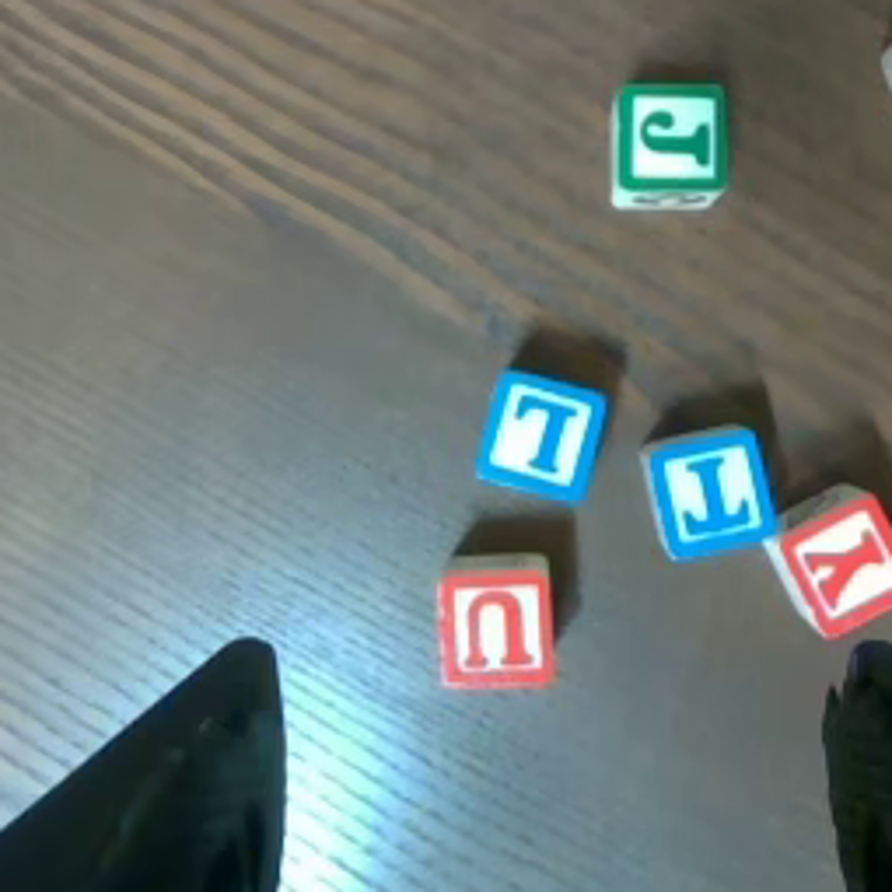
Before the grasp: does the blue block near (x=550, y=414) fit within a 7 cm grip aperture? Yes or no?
yes

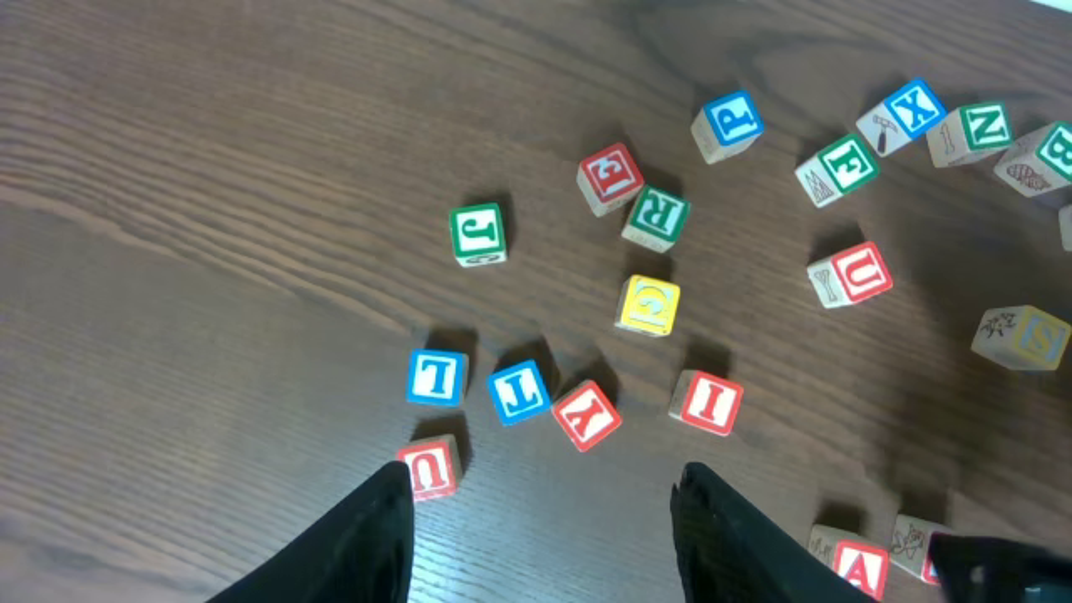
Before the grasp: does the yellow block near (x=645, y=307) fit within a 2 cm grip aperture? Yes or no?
no

